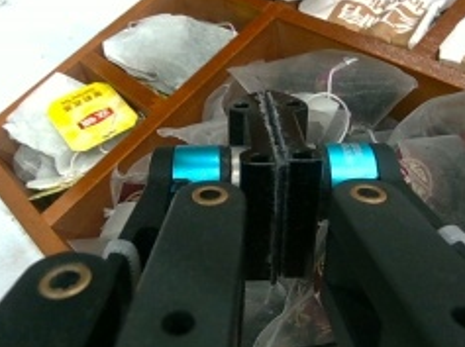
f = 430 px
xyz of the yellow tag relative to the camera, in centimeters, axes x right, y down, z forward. [-5.5, -1.5, 16.8]
